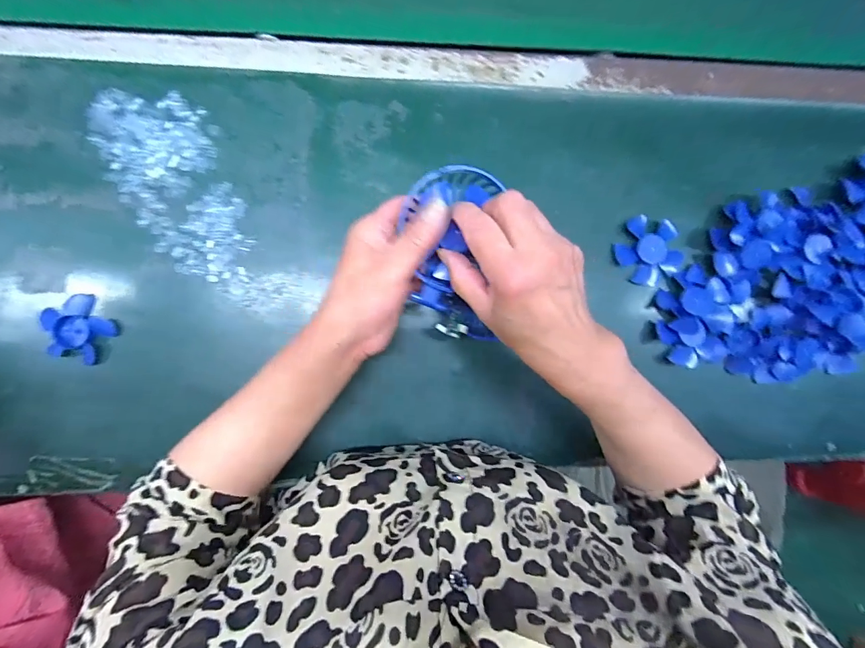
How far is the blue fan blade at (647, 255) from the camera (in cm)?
43.6
